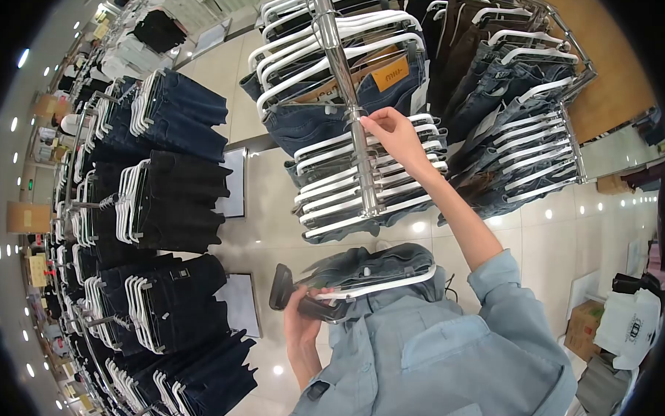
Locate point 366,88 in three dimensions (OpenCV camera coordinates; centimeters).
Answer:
(7.1, -25.2, 42.8)

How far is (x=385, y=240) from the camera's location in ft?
5.13

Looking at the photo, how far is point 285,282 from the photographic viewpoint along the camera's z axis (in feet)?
1.38

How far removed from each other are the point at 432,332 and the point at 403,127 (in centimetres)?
31.3

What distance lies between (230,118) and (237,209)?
0.87 metres

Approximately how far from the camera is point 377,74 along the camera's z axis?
38.9 centimetres

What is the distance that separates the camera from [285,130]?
19.42 inches

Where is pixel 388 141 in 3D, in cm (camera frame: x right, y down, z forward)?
(9.2, -11.1, 35.4)

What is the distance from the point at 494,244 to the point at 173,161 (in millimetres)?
1151

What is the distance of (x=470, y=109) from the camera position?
501 millimetres

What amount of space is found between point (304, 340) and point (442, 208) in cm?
35.0

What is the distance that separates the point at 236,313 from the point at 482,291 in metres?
1.93

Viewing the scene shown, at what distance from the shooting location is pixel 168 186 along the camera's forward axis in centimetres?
82.9

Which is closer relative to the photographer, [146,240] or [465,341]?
[465,341]

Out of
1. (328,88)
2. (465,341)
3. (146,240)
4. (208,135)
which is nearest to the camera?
(465,341)

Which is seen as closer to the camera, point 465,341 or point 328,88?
point 465,341

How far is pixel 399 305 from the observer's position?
0.39m

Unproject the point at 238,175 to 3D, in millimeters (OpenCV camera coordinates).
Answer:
(-789, -282, 1784)

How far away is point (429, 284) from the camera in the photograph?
47.1cm

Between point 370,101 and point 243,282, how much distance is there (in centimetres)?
173.4

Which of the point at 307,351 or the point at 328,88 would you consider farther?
the point at 328,88

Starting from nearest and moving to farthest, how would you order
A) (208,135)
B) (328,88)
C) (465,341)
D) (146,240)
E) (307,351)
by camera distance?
(465,341)
(307,351)
(328,88)
(146,240)
(208,135)

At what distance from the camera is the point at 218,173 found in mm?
1174
